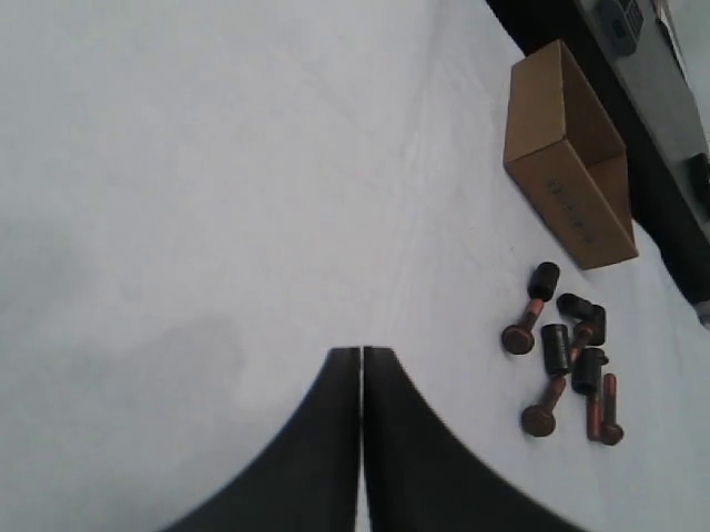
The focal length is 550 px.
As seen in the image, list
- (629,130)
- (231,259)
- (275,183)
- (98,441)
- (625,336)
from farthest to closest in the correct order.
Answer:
(629,130), (625,336), (275,183), (231,259), (98,441)

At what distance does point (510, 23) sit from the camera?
1.882ft

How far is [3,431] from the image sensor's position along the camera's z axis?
14.0cm

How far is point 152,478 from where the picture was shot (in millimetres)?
164

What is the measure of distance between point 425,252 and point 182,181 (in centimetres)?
15.3

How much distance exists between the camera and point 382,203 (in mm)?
295

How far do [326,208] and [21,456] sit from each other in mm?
155

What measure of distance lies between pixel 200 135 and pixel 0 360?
4.21 inches

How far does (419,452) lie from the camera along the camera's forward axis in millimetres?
76

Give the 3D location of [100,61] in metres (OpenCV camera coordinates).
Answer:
(-0.089, -0.063, 0.193)

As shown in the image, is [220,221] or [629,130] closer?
[220,221]

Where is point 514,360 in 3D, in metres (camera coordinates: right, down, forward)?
(0.101, 0.076, 0.352)

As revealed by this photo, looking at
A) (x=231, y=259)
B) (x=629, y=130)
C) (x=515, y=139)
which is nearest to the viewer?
(x=231, y=259)

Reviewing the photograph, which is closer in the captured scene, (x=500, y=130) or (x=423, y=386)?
(x=423, y=386)

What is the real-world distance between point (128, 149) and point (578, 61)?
54.0cm

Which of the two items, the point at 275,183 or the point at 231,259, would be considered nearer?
the point at 231,259

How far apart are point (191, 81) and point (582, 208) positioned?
13.26 inches

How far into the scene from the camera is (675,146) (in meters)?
0.761

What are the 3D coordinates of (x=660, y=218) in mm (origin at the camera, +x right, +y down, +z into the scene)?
(411, -31, 746)

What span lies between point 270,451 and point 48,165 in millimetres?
134

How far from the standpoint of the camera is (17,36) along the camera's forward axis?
174 mm

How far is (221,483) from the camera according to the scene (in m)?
0.180

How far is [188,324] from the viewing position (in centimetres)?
18.7
